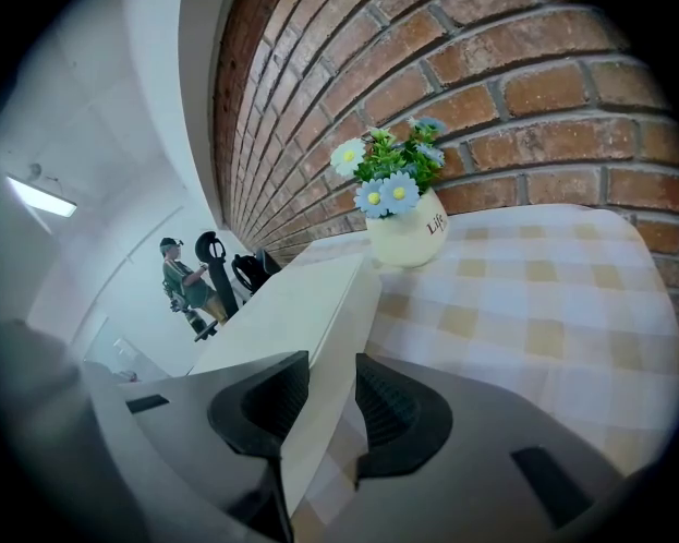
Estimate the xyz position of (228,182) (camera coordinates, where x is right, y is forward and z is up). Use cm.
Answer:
(-71.9, 87.5, 57.9)

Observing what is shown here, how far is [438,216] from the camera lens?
20.0 cm

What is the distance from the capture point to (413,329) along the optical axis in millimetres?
149

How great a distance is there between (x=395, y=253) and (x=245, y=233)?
69.29 inches

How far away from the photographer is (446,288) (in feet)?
0.529

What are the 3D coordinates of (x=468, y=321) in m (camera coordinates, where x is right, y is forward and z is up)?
(0.113, 0.122, -0.044)

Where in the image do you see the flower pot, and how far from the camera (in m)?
(404, 227), 0.193 m

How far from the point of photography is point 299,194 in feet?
1.616

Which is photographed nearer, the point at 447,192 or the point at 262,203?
the point at 447,192

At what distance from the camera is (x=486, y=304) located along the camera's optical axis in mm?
120

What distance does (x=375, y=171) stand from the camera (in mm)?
158

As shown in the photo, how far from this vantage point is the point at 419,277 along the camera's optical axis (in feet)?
0.649

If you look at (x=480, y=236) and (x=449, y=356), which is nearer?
(x=449, y=356)

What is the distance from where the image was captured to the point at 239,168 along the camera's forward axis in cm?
64.0

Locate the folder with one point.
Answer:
(283, 309)

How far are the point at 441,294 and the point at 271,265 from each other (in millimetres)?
1452

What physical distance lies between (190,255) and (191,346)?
135.9 cm

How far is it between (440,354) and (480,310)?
0.179ft
